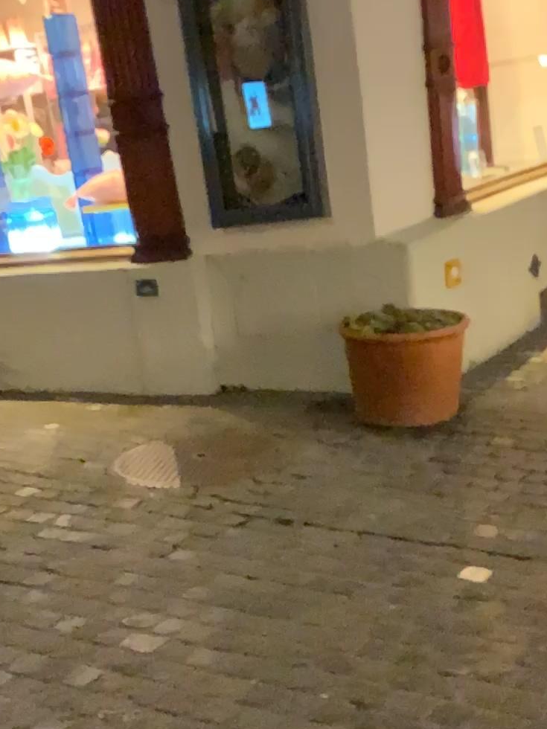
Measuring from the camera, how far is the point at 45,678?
2.86m

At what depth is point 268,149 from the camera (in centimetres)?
509

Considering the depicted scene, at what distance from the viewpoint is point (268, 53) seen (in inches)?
196

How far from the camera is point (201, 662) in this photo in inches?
113

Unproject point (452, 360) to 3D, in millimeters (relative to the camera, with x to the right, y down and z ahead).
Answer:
(722, -13, 4719)

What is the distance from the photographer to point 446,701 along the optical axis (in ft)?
8.52

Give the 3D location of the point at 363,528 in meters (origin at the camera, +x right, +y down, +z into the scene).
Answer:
(0.28, 0.52, 3.65)

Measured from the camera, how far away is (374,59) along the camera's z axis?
5021 millimetres

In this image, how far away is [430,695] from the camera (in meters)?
2.62

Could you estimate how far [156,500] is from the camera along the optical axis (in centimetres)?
410

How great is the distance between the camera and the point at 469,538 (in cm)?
348
